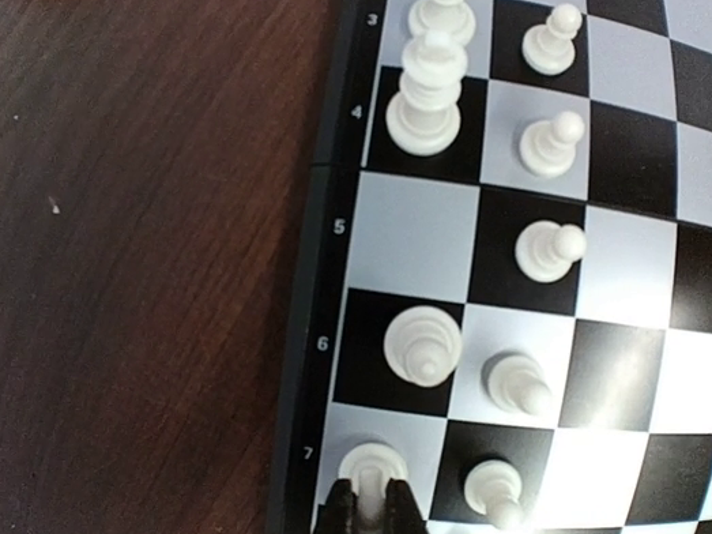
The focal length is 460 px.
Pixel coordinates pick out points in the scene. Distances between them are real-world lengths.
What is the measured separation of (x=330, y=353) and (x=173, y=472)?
7.6 cm

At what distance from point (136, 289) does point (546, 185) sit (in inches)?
5.26

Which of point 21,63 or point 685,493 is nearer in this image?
point 685,493

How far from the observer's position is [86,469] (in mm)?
143

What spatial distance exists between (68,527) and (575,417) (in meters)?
0.194

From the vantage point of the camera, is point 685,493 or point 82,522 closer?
point 685,493

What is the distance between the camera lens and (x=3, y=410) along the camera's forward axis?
0.486 ft

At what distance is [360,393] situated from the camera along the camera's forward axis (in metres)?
0.120

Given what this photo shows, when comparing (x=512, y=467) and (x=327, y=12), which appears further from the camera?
(x=327, y=12)

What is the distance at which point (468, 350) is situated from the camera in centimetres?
11.8

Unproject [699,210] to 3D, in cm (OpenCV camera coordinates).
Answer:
(10.5, -1.7, 11.3)

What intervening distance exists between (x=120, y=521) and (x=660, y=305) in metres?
0.200

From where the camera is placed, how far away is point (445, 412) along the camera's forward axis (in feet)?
0.385

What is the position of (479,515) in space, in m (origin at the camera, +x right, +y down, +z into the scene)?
(0.035, 0.071, 0.114)

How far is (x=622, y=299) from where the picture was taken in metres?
0.114

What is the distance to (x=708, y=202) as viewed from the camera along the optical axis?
0.112 m

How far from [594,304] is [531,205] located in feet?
0.108

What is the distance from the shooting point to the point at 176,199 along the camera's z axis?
0.144 m

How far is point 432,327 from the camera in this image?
112mm

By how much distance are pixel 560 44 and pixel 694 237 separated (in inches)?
2.79

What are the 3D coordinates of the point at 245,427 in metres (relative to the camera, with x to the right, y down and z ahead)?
(-0.036, 0.051, 0.138)
